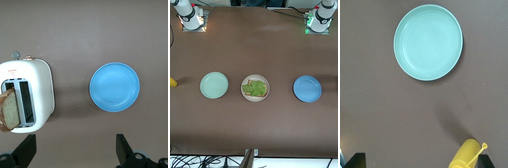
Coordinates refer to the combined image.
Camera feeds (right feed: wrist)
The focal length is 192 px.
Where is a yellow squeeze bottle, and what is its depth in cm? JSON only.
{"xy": [464, 167], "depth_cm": 37.7}
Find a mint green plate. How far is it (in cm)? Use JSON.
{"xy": [428, 42], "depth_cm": 52.8}
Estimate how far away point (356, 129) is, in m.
0.652
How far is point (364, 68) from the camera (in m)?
0.618
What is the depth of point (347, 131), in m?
0.667
